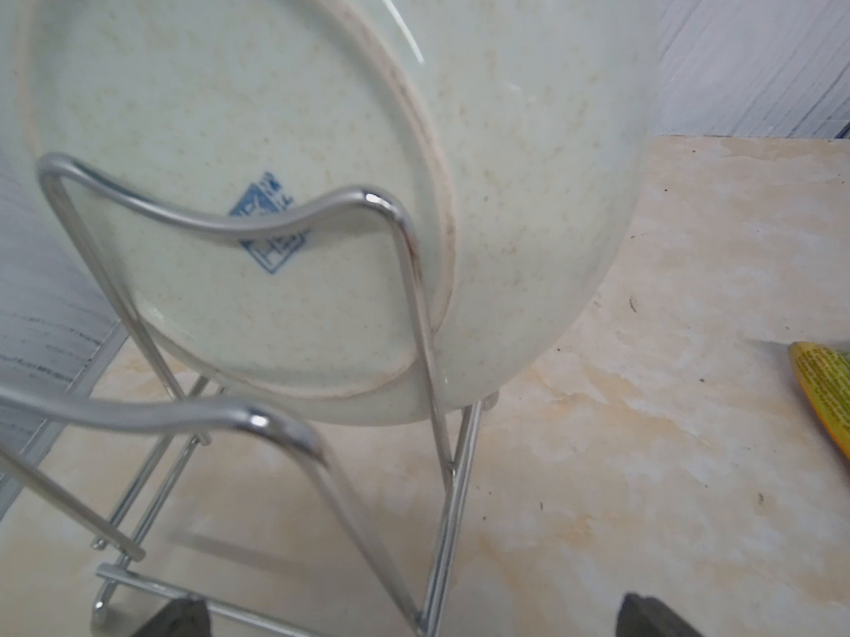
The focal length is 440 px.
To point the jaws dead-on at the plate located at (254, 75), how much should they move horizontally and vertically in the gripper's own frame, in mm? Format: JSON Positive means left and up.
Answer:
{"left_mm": 26, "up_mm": 95}
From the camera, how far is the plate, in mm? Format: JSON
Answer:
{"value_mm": 80}
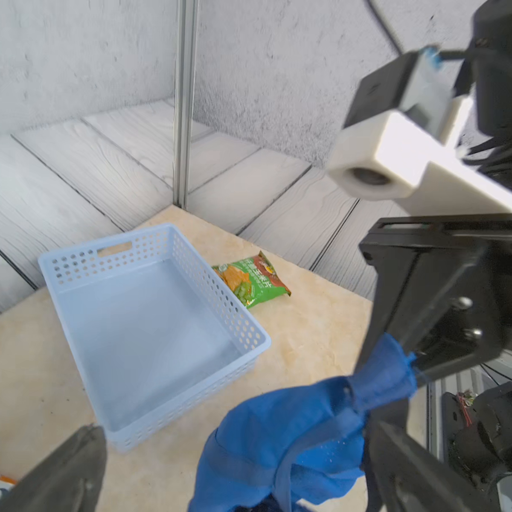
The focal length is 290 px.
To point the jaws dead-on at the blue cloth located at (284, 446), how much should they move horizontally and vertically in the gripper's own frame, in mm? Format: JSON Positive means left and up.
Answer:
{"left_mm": -26, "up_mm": -45}
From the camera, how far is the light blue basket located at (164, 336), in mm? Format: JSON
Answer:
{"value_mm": 489}
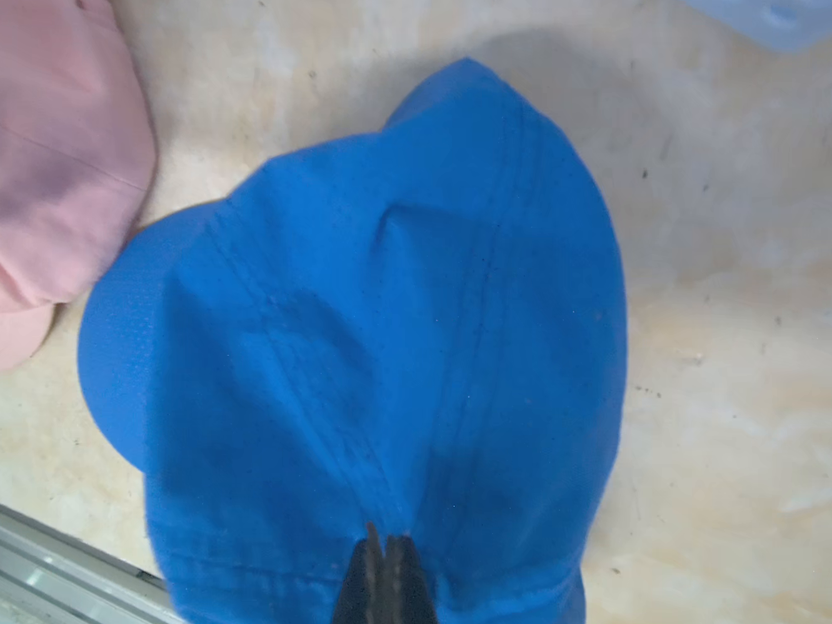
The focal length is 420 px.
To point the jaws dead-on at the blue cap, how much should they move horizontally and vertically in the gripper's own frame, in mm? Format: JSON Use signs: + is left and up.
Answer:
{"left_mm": 9, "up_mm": 33}
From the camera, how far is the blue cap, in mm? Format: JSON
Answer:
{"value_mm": 107}
